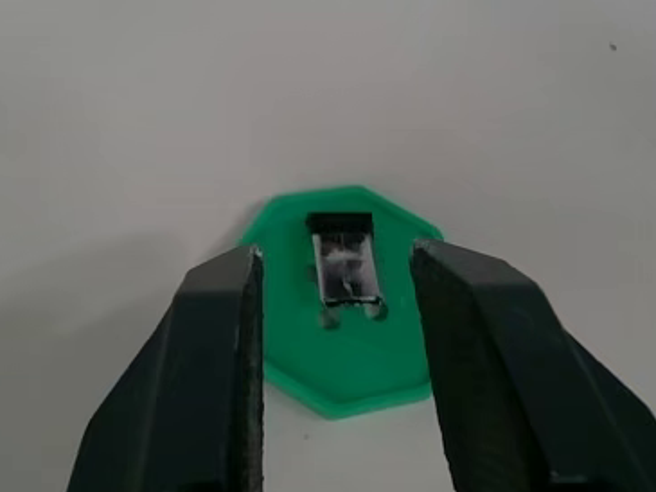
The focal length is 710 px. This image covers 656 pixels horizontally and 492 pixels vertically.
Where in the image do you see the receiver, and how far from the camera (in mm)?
(344,266), 139 mm

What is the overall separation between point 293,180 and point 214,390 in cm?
9.3

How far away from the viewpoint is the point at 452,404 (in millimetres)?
87

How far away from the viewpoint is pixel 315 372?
0.127 meters

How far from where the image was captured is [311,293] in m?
0.137

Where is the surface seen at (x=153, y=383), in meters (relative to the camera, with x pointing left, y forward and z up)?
(0.017, 0.068, -0.013)

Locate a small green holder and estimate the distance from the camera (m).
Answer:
(342,324), 0.134 m

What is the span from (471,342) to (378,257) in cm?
6.7

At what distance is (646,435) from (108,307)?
3.78 inches

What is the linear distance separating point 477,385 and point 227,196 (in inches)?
3.38

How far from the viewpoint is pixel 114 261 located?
0.452 feet

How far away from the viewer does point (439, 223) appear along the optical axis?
0.510 ft

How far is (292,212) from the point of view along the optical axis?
0.147m

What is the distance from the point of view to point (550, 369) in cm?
6.9

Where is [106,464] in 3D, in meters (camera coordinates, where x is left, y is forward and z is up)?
(0.020, 0.063, -0.020)

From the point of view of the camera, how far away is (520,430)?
2.58 inches
